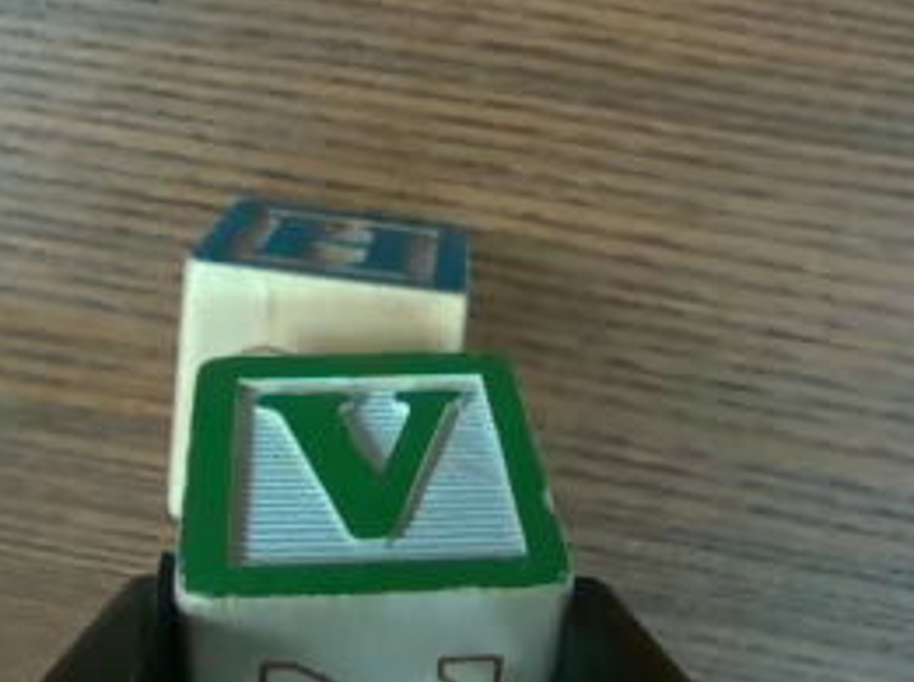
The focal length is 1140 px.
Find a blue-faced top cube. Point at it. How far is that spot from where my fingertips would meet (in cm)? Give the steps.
Where the fingertips would meet: pixel (368, 634), depth ~ 9.5 cm
Blue-faced top cube: pixel (278, 236), depth ~ 12.9 cm
Forward = object depth - fingertip depth = 12.9 - 9.5 = 3.4 cm
Right of the fingertips ~ -1.0 cm
Down from the fingertips ~ -3.3 cm
Straight-line distance = sqrt(forward**2 + right**2 + down**2) = sqrt(3.4**2 + (-1.0)**2 + (-3.3)**2) = 4.8 cm
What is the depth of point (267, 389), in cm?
10.1
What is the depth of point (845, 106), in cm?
14.0
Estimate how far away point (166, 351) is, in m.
0.15
